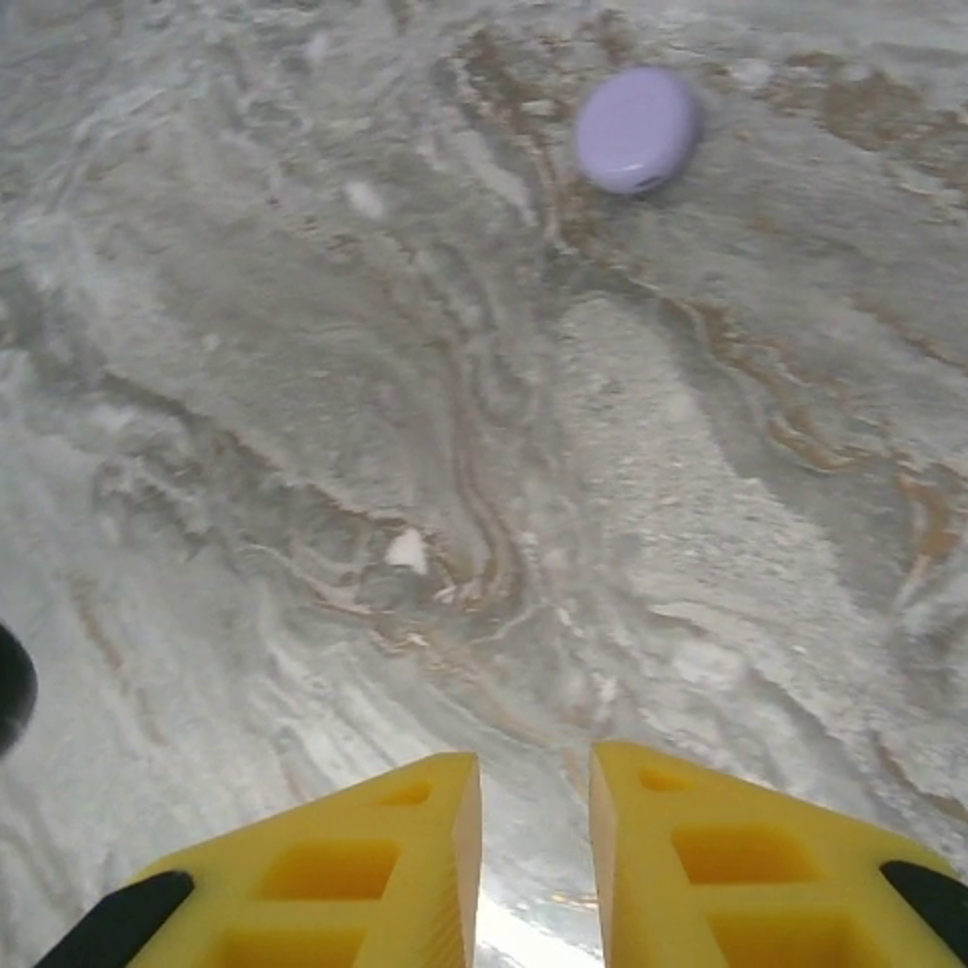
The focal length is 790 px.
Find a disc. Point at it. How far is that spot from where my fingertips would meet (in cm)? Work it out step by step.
Where the fingertips would meet: pixel (534, 782), depth: about 9.4 cm
Disc: pixel (638, 132), depth: about 30.2 cm
Forward = object depth - fingertip depth = 30.2 - 9.4 = 20.8 cm
Right of the fingertips: about 4.2 cm
Down from the fingertips: about -17.1 cm
Distance = sqrt(forward^2 + right^2 + down^2) = sqrt(20.8^2 + 4.2^2 + (-17.1)^2) = 27.3 cm
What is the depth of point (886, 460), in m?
0.25
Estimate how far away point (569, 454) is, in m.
0.31
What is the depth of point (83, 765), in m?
0.40
